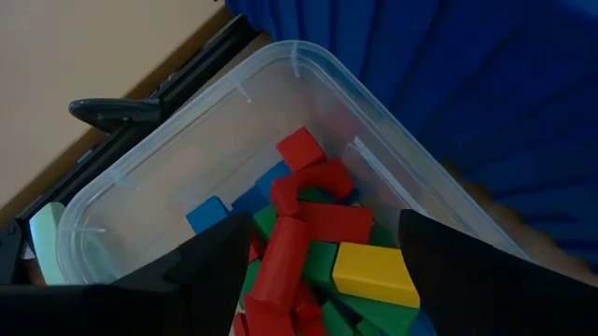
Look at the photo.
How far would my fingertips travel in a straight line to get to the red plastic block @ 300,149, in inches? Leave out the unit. 5.5
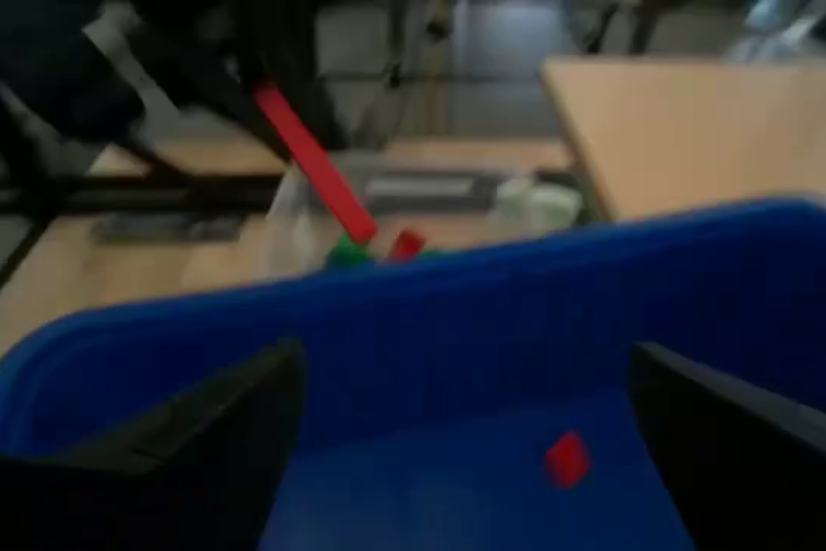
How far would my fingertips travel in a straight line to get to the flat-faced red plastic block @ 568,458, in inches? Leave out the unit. 14.4
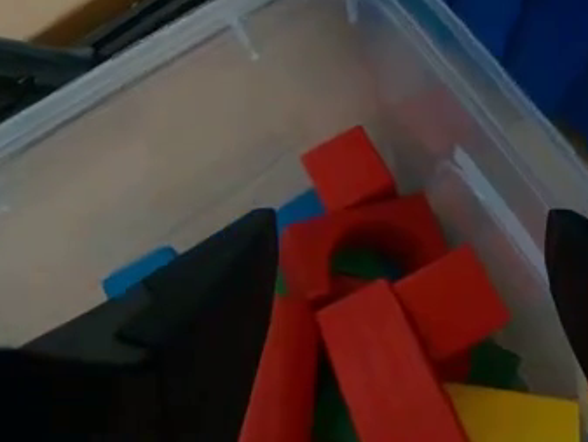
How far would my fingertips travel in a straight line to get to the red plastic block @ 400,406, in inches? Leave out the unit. 3.7
